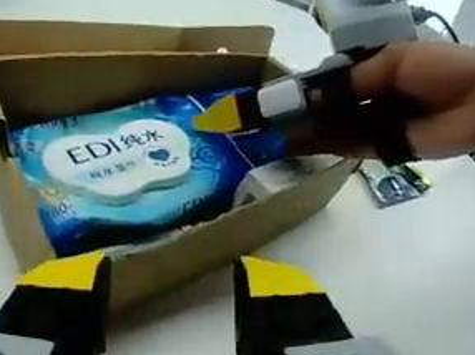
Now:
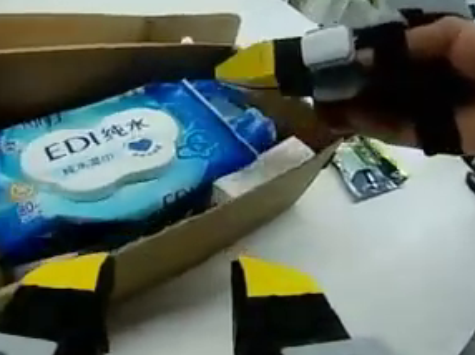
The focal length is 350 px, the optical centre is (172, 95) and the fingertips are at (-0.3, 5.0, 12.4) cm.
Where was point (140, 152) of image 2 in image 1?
[160, 161]
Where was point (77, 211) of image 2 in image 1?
[107, 214]
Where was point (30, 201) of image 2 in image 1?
[63, 202]
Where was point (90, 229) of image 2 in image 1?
[117, 231]
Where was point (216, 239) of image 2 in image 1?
[238, 243]
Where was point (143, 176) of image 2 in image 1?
[165, 184]
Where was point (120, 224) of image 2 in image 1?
[143, 228]
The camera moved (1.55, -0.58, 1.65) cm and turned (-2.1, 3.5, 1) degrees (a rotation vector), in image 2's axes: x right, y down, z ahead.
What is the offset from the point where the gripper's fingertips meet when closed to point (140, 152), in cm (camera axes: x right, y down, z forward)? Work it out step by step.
Match in image 1: (160, 161)
Lens distortion: small
Corrected for the turn = (160, 161) rotated by (2.1, -3.5, -1) degrees = (140, 148)
Disparity in y = 148 - 152 = -4 px, too small to triangulate
Depth by eye ≈ 22.7 cm
Right of the camera = (x - centre x) * depth / focal length = (140 - 172) * 22.7 / 350 = -2.1 cm
Down from the camera = (y - centre y) * depth / focal length = (152 - 95) * 22.7 / 350 = 3.7 cm
From the fingertips = (right, down, depth) - fingertips = (-2.1, 3.7, 22.7) - (-0.3, 5.0, 12.4) = (-1.8, -1.3, 10.3) cm
Between the fingers? no
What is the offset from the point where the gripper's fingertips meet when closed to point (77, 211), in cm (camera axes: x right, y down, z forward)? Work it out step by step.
Match in image 1: (107, 214)
Lens distortion: too large to triangulate
Depth by eye ≈ 18.1 cm
Right of the camera ≈ -5.3 cm
Down from the camera ≈ 6.4 cm
From the fingertips = (right, down, depth) - fingertips = (-5.3, 6.4, 18.1) - (-0.3, 5.0, 12.4) = (-5.0, 1.4, 5.7) cm
Between the fingers? no
